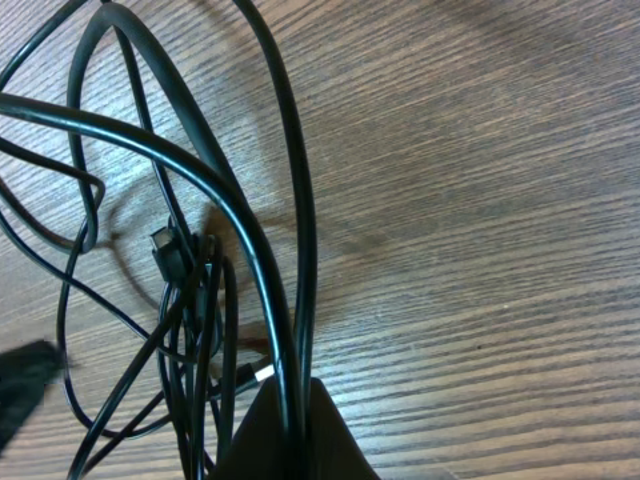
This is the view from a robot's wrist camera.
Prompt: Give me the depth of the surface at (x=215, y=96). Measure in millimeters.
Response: 167 mm

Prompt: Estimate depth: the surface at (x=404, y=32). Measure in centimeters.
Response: 14.3 cm

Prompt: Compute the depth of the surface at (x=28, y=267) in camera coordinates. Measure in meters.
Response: 0.225 m

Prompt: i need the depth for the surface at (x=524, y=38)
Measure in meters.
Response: 0.134 m

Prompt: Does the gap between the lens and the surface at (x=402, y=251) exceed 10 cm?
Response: yes

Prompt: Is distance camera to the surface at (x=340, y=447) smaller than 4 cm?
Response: no

